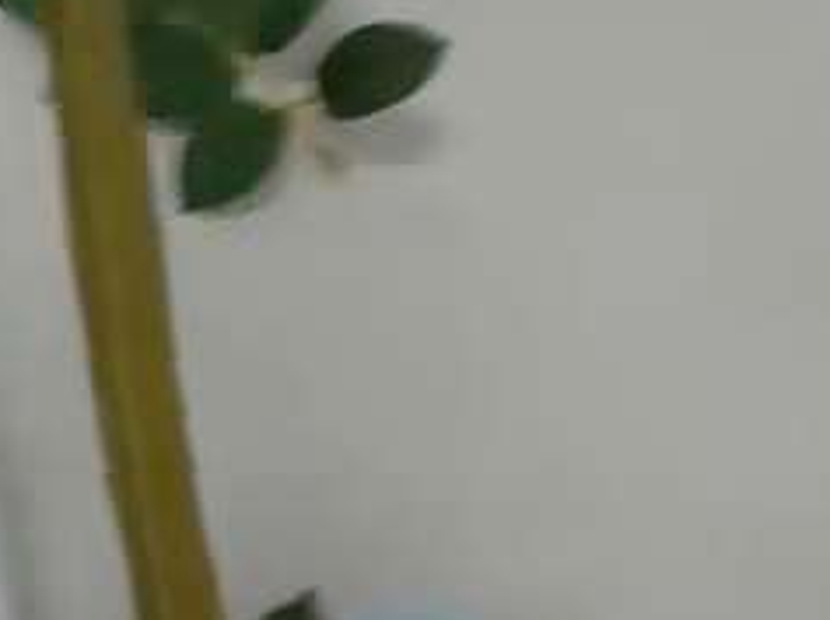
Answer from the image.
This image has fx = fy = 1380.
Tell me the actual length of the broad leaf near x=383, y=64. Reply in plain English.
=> Probably 1.6 inches.
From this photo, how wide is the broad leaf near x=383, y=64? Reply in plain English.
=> That'd be about 1.0 inches.
